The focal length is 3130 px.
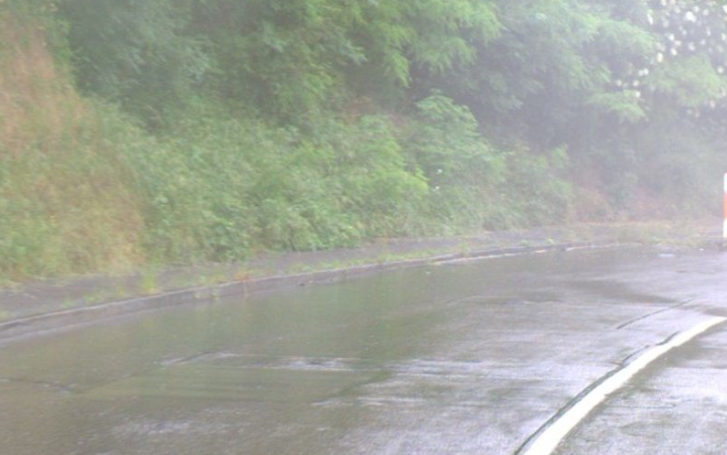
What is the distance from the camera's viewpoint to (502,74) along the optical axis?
4807 cm

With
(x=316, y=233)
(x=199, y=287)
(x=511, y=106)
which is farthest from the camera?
(x=511, y=106)

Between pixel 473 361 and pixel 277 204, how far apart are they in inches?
521

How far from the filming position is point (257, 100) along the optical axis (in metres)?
41.4

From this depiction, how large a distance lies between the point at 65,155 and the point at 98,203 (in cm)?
97

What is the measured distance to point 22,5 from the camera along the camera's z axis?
32.8 meters

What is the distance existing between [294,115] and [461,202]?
12.2 feet

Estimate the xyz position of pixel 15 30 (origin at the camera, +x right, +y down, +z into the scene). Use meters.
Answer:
(-3.62, -2.03, 32.51)

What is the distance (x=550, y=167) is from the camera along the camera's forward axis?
4829 centimetres

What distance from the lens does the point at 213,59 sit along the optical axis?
37.8 metres

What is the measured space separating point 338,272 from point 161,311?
21.8 ft

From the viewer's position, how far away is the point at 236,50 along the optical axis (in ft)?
135

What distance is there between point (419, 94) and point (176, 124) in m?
9.77

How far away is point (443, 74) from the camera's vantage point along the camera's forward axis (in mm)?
49952

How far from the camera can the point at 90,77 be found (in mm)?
34462

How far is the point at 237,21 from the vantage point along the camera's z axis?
136 ft

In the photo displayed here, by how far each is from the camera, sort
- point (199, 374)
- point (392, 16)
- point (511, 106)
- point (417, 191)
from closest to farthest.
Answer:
point (199, 374)
point (417, 191)
point (392, 16)
point (511, 106)

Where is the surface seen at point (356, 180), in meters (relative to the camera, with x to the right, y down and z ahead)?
(-0.10, -0.60, 41.11)

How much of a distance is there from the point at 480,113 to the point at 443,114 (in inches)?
113

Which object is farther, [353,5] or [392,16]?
[392,16]

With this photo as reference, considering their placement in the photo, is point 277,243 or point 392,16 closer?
point 277,243

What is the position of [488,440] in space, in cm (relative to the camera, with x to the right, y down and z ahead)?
(69, 116, 1726)
